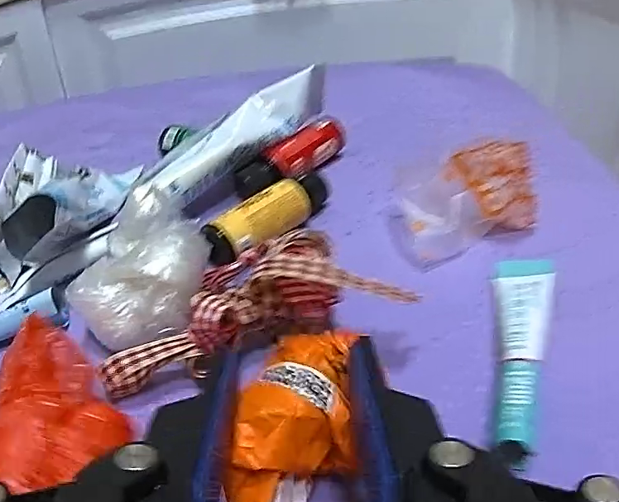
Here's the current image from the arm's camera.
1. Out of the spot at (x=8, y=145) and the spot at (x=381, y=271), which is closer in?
I'd say the spot at (x=381, y=271).
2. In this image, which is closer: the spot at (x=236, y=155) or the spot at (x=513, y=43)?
Pretty sure it's the spot at (x=236, y=155).
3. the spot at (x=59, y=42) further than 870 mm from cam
no
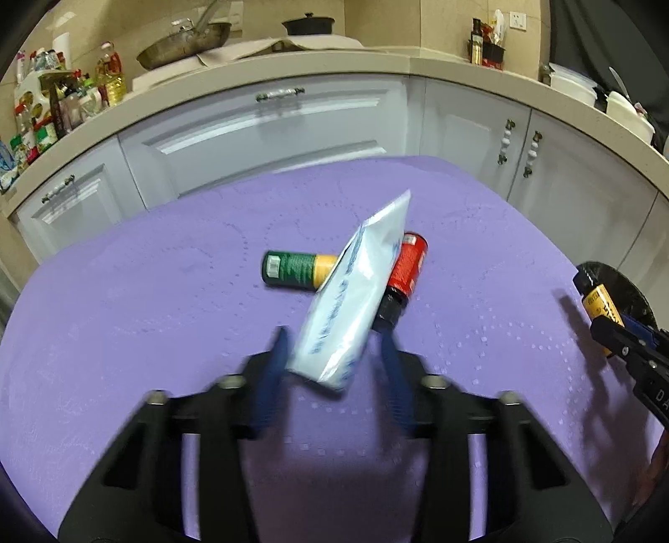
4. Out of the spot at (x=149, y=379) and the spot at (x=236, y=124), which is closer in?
I'd say the spot at (x=149, y=379).
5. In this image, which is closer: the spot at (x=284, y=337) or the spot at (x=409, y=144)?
Pretty sure it's the spot at (x=284, y=337).
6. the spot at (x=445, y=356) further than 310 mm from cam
no
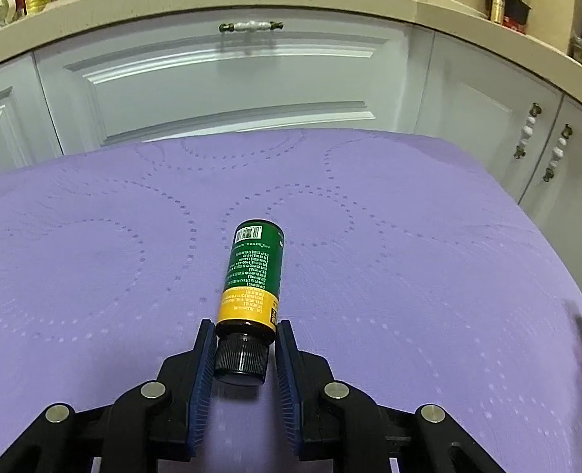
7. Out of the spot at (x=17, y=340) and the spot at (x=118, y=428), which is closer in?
I'd say the spot at (x=118, y=428).
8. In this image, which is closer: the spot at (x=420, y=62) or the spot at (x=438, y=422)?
Pretty sure it's the spot at (x=438, y=422).
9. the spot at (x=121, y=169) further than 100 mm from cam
yes
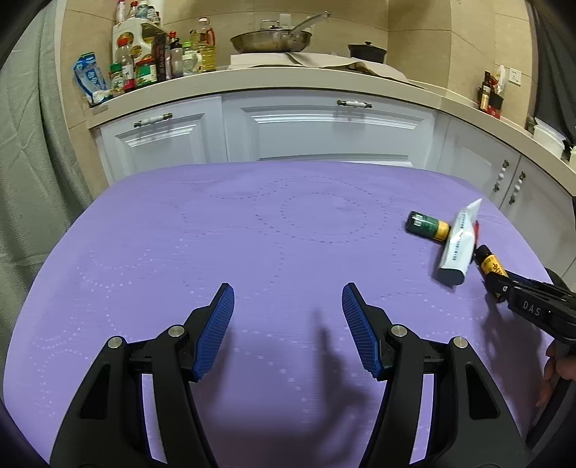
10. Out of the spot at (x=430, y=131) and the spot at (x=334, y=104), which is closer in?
I'd say the spot at (x=334, y=104).
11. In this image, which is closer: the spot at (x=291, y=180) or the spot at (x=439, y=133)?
Pretty sure it's the spot at (x=291, y=180).
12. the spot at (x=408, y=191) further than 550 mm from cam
no
